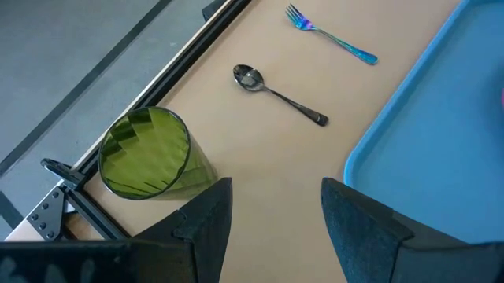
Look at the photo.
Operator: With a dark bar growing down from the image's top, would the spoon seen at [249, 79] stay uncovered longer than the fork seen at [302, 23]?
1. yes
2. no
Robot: 1. yes
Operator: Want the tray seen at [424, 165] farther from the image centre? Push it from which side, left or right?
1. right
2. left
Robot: 2. left
